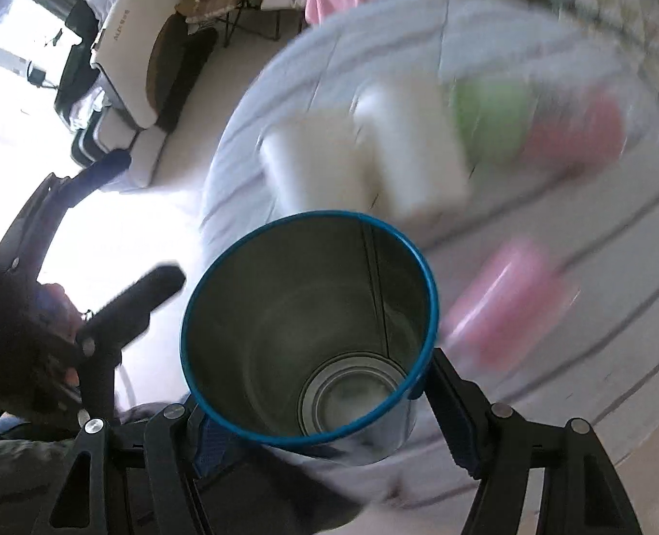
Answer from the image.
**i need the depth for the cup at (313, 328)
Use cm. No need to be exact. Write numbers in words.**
Fourteen centimetres

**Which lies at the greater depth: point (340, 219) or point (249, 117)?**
Point (249, 117)

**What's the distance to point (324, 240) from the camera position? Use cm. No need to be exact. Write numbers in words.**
Eleven centimetres

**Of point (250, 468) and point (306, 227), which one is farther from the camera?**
Point (250, 468)

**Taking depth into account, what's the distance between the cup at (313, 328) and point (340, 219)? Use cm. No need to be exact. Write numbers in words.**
Six centimetres

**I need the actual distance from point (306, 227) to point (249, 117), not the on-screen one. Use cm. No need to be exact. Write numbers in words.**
Twenty-two centimetres

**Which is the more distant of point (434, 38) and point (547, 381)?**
Point (434, 38)

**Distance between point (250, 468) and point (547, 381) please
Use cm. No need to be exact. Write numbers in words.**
Forty centimetres

